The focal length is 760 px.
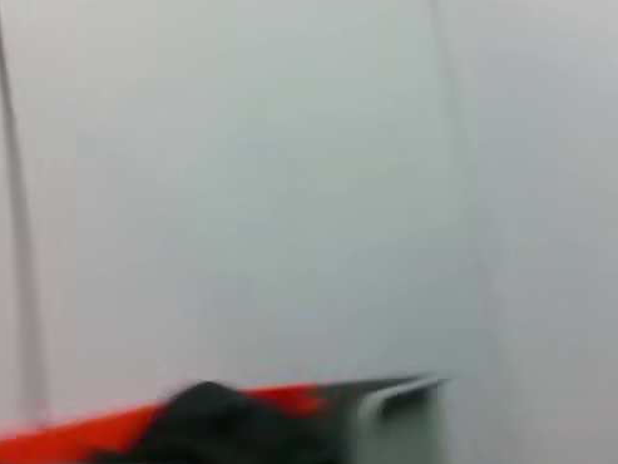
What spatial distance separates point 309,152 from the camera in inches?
24.39

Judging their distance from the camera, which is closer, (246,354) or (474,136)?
(246,354)

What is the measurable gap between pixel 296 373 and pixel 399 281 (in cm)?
12.7

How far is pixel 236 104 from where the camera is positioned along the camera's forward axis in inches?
23.41

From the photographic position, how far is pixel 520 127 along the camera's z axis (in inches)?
29.86

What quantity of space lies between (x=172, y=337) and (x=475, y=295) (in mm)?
291

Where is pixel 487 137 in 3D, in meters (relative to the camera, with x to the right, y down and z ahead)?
(0.170, -0.091, 0.731)

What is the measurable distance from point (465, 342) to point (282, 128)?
0.245 metres

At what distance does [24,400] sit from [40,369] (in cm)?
2.0

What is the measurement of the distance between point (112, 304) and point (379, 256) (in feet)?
0.750

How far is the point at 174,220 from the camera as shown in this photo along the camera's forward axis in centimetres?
54.9

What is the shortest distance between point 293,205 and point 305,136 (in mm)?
61

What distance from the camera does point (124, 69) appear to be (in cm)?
54.9

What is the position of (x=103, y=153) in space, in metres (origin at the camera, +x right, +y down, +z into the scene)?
(-0.142, -0.054, 0.528)

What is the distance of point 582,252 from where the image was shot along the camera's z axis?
0.767 metres

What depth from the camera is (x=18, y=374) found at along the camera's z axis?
465 mm

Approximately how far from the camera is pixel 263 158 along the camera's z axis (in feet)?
1.956

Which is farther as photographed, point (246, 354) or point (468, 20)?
point (468, 20)

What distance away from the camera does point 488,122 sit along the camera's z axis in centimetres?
73.6

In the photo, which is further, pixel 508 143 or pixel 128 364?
pixel 508 143

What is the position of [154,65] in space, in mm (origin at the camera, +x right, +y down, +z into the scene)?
(-114, -123, 563)
